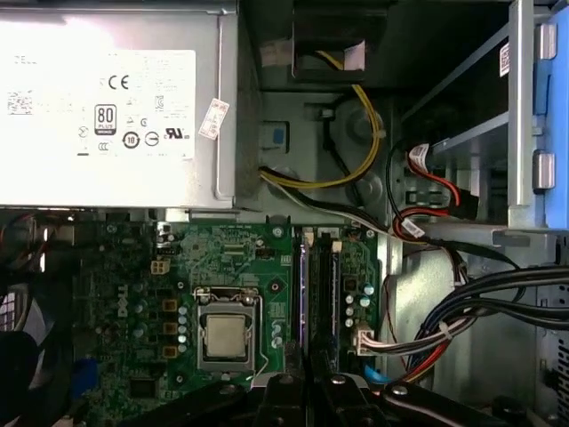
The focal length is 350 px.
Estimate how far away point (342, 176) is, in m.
0.288
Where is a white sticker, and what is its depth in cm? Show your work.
Location: (218, 108)
Opposite edges: (206, 137), (221, 101)
Span in pixels = sqrt((221 - 206)^2 + (137 - 101)^2) = 39 px
Actual span: about 1.5 cm
Depth = focal length * actual span / span in pixels = 350 * 1.5 / 39 = 13.5 cm
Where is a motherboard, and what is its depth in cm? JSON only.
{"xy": [182, 304], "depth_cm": 27.8}
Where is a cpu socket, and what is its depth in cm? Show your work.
Location: (226, 346)
Opposite edges: (225, 371), (228, 297)
Span in pixels = sqrt((228 - 225)^2 + (371 - 297)^2) = 74 px
Actual span: about 5.8 cm
Depth = focal length * actual span / span in pixels = 350 * 5.8 / 74 = 27.4 cm
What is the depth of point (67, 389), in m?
0.225
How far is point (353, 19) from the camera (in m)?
0.135
